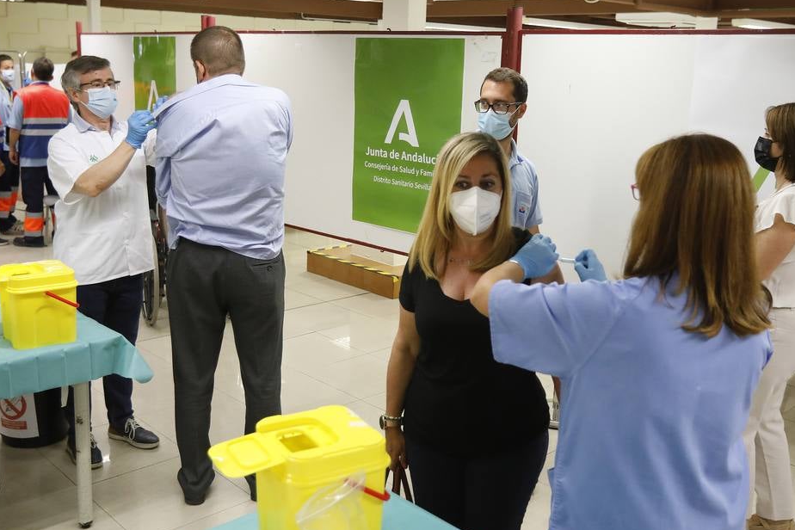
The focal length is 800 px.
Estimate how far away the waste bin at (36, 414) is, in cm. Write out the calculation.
Endpoints: (0, 417), (67, 417)
Actual size ≈ 31.2 cm
Apparent size = 67 - 0 = 67 px
Distance from the camera = focal length × actual size / apparent size = 800 × 31.2 / 67 = 372.5 cm
